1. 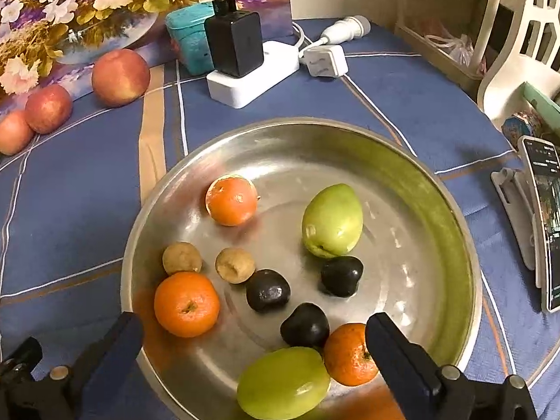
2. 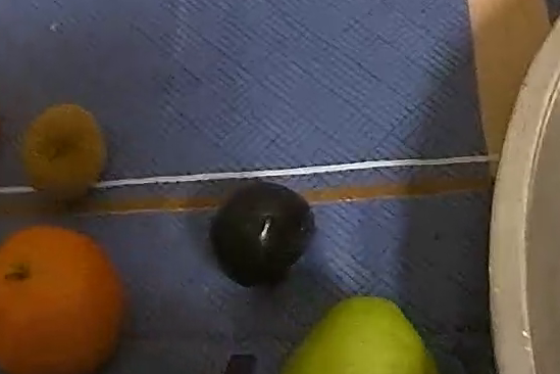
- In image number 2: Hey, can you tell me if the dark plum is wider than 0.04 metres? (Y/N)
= N.
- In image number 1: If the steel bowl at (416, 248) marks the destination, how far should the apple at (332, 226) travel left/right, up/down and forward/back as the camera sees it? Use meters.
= 0.075 right, 0.015 down, 0.020 forward
